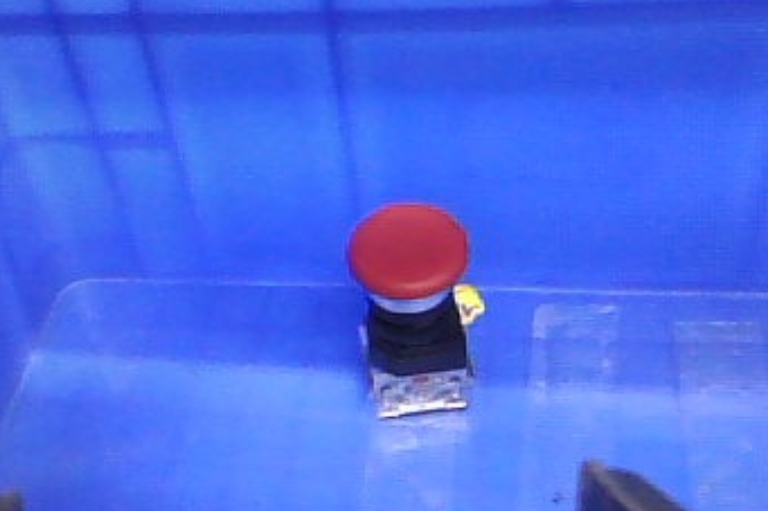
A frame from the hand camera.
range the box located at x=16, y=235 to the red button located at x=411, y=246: 15.9 cm
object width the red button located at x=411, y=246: 3.7 cm
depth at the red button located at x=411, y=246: 34.0 cm
